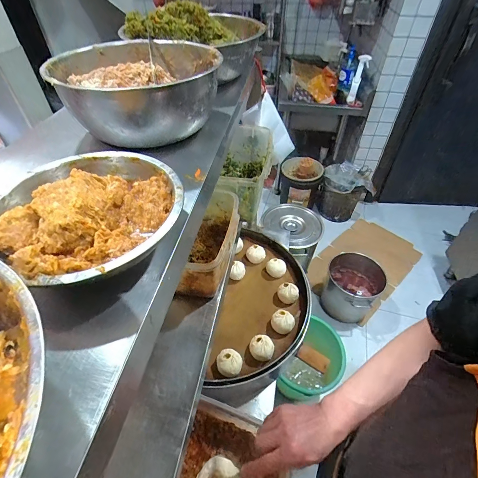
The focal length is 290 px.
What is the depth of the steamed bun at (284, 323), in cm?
75.1
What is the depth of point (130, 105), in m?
0.366
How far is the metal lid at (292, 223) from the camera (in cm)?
128.0
